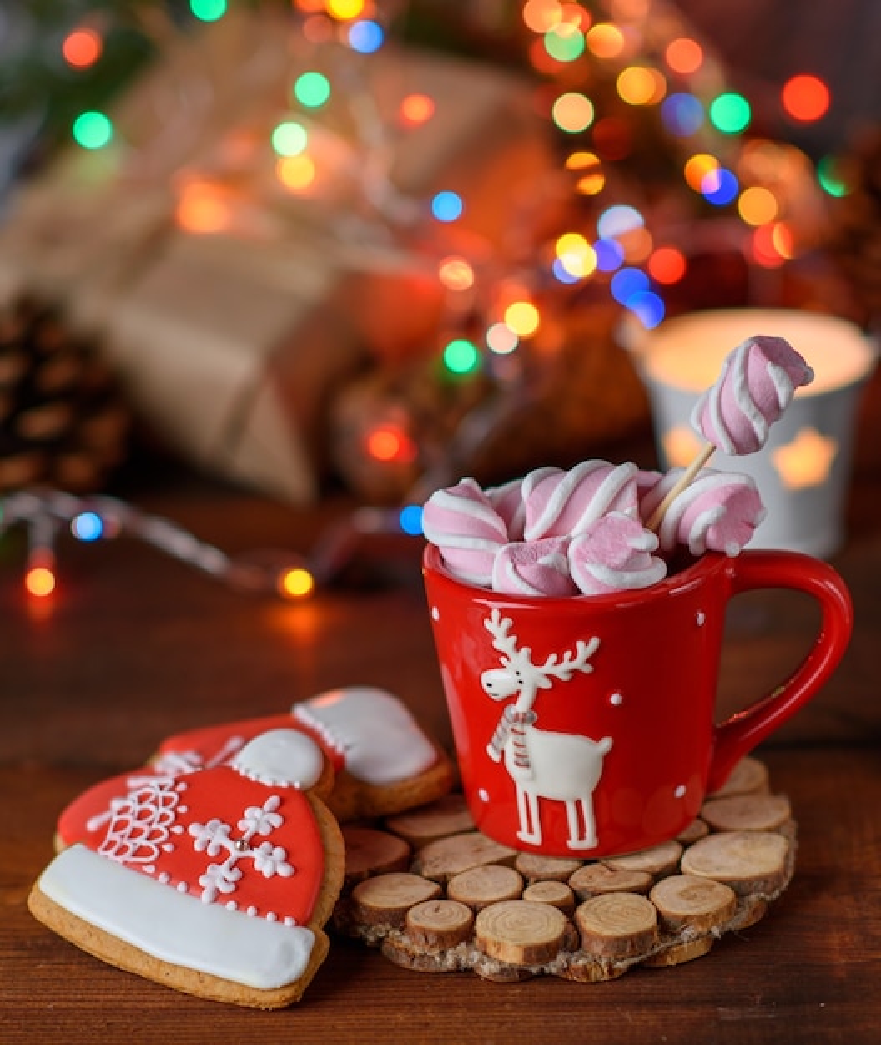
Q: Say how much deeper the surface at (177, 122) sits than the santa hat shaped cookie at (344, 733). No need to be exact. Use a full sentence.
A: The depth gap between the santa hat shaped cookie at (344, 733) and the farther surface at (177, 122) is 0.39 m.
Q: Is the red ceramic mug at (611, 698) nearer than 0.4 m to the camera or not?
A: no
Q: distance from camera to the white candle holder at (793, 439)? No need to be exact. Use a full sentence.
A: The white candle holder at (793, 439) sits 0.83 m from the camera.
